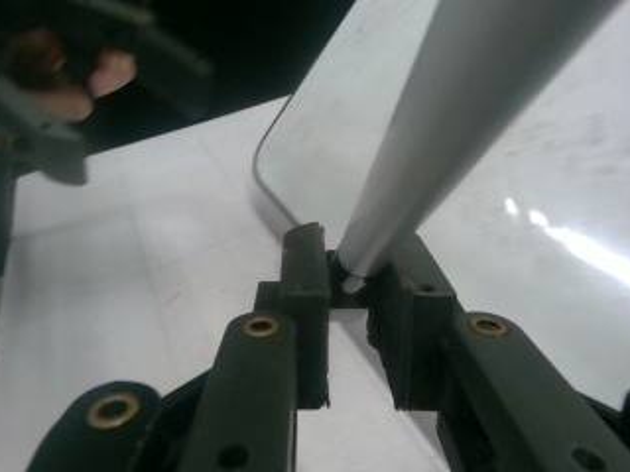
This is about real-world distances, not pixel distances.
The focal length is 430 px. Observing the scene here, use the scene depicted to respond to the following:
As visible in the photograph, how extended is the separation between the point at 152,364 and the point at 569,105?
0.26m

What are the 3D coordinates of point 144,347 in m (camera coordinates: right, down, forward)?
(-0.106, 0.069, 0.265)

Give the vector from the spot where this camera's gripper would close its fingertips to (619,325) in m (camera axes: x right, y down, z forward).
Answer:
(0.097, 0.024, 0.034)

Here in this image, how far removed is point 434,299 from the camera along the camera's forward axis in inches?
2.86

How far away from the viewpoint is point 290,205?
30.2 centimetres

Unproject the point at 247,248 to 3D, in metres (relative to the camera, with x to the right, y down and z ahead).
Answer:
(-0.052, 0.010, 0.327)

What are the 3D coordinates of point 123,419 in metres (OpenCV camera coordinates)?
(-0.024, 0.023, 0.054)

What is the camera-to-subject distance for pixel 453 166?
0.168 ft

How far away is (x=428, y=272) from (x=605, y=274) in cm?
11.2

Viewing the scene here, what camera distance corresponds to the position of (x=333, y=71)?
322 mm

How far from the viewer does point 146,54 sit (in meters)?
0.20

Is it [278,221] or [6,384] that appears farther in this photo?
[278,221]

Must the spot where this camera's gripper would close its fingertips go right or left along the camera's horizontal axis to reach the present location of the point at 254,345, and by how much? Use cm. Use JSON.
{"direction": "left", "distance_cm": 1.7}

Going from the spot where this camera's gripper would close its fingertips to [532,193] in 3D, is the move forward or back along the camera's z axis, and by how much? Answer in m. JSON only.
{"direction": "forward", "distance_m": 0.072}

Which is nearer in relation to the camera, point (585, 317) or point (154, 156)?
point (585, 317)

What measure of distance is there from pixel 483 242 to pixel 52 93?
0.692 feet

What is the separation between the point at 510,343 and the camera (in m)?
0.07

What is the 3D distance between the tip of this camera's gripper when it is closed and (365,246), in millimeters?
35

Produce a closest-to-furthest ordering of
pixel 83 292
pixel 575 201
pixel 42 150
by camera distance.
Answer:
pixel 42 150
pixel 575 201
pixel 83 292

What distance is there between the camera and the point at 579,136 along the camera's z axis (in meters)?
0.18

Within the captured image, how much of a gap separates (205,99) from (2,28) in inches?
3.49

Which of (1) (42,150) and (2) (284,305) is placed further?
(1) (42,150)

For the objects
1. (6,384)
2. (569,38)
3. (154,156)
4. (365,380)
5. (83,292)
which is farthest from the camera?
(154,156)

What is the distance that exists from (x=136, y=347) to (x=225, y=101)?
15.41 inches

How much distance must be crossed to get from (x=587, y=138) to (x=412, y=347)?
151 millimetres

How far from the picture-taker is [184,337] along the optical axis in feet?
0.87

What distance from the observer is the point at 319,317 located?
0.248 ft
